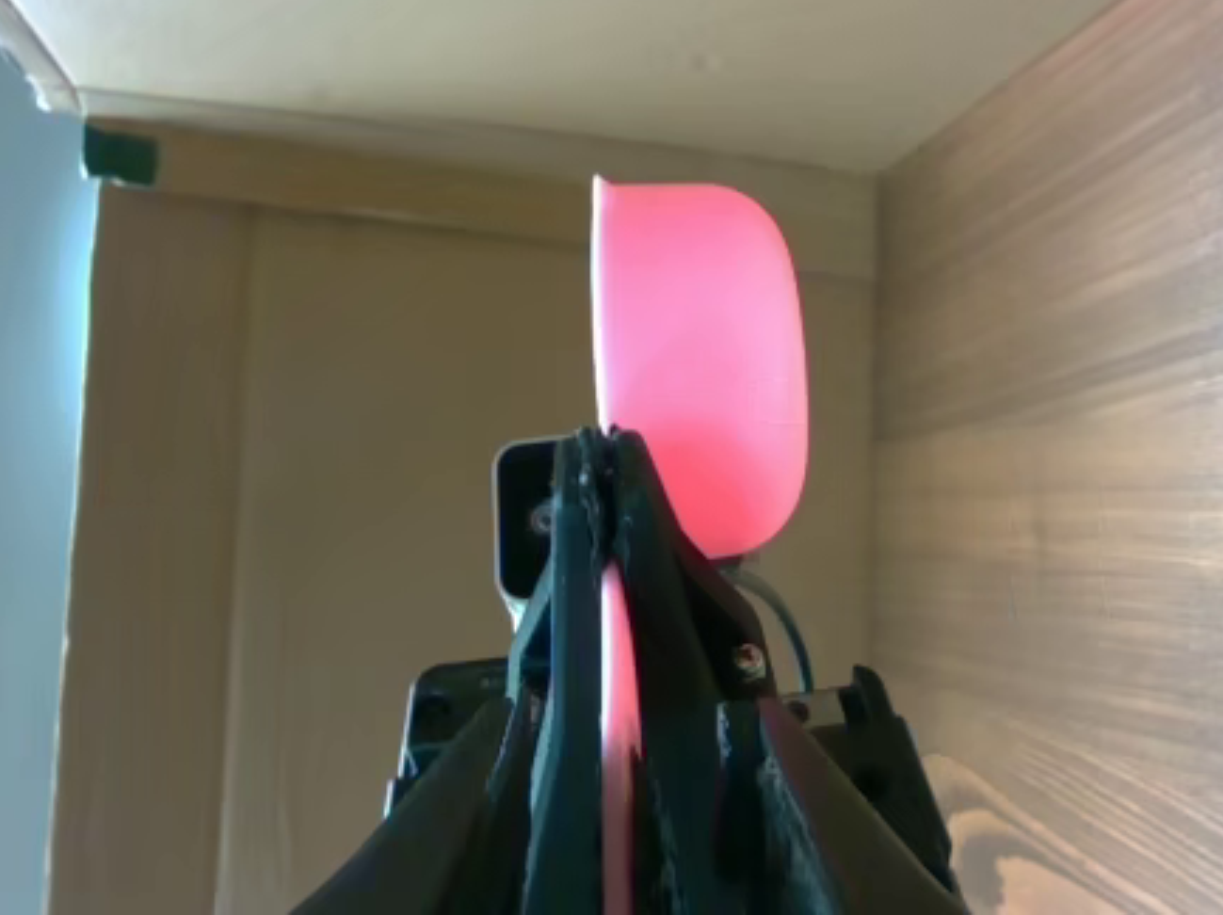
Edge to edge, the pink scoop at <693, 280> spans 0.03 metres.
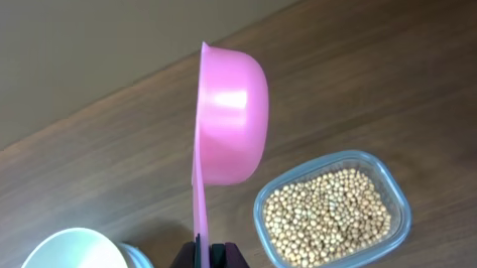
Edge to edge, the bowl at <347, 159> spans 0.16 metres.
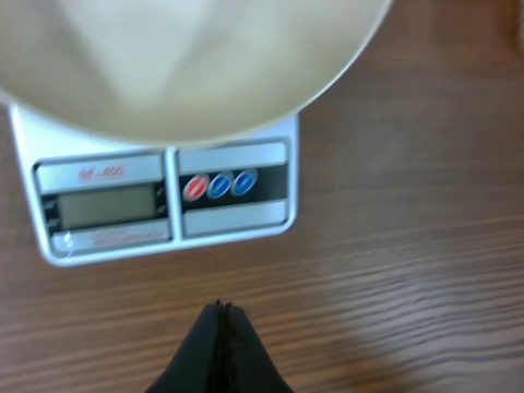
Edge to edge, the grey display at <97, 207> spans 0.02 metres.
